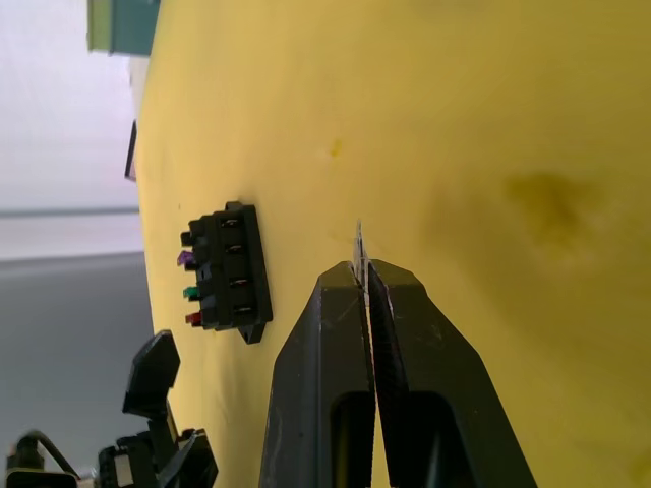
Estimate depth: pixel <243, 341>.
248 millimetres
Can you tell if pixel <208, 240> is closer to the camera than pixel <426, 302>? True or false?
false
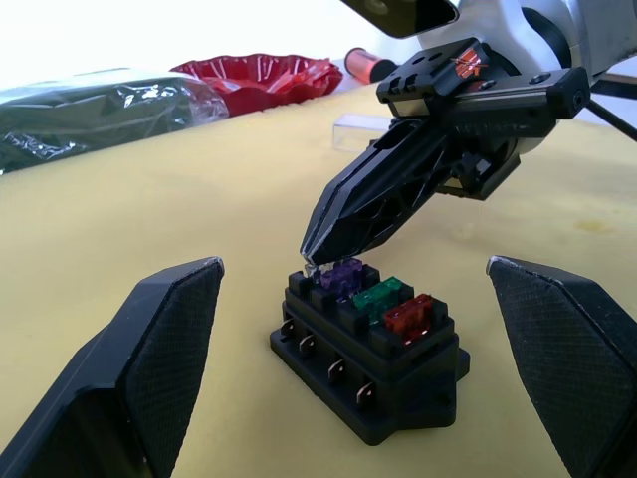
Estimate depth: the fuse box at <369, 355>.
125 millimetres
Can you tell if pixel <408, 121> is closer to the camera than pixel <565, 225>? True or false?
true
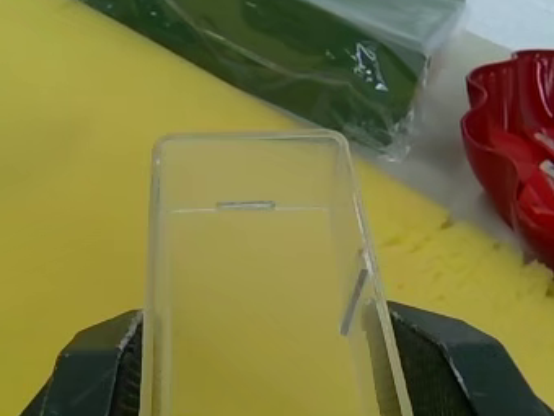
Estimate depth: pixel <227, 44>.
371 millimetres
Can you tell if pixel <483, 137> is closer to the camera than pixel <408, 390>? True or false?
false
